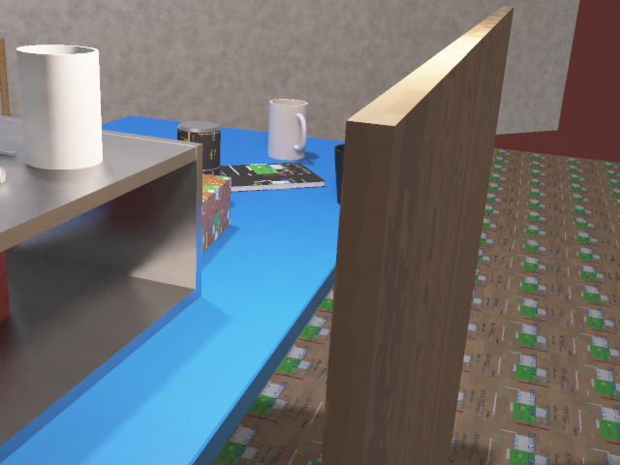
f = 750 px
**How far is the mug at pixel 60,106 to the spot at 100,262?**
approximately 0.26 meters

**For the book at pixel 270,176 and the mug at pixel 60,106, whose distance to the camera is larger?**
the book

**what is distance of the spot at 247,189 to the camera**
approximately 1.26 meters

